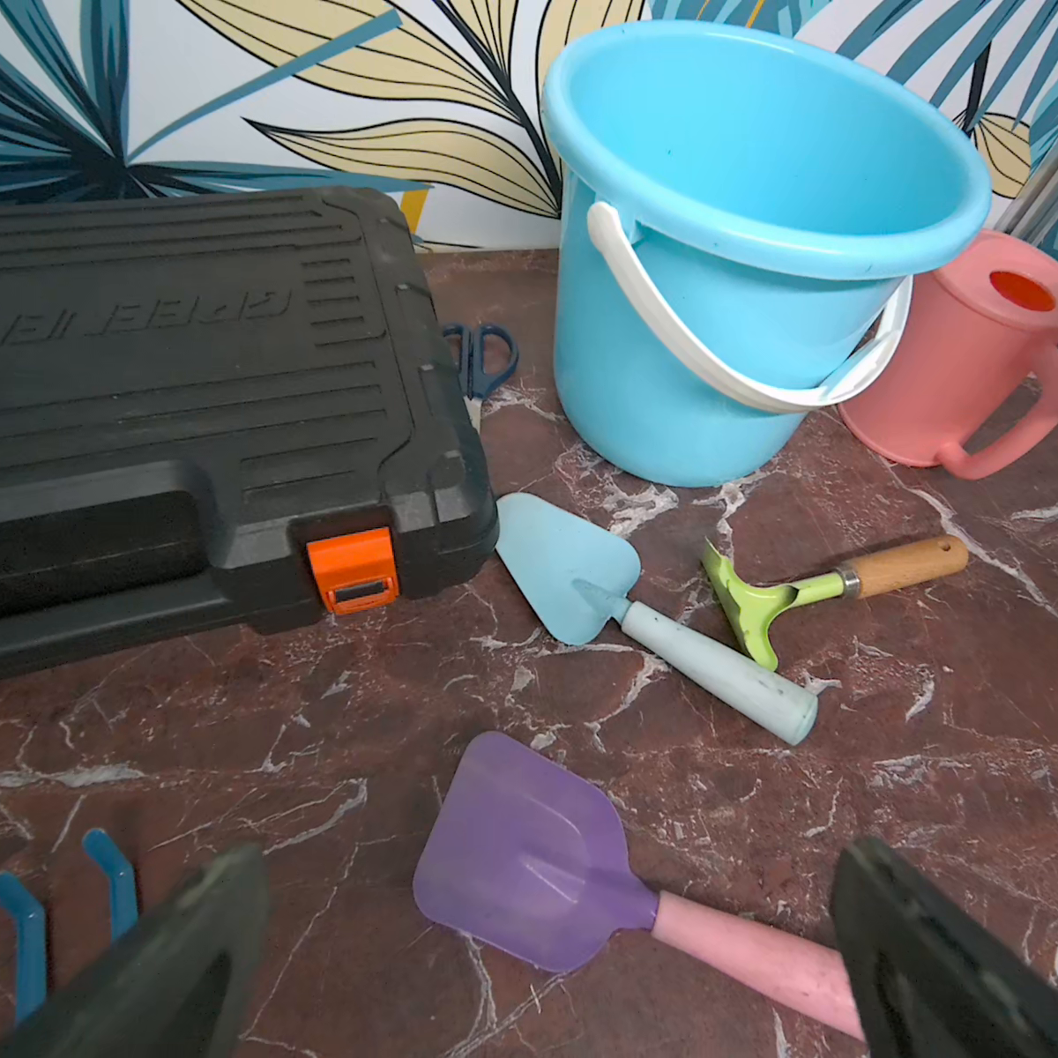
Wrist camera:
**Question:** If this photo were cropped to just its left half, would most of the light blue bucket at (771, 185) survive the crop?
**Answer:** no

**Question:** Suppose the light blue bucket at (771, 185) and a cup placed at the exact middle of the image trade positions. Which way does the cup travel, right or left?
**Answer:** right

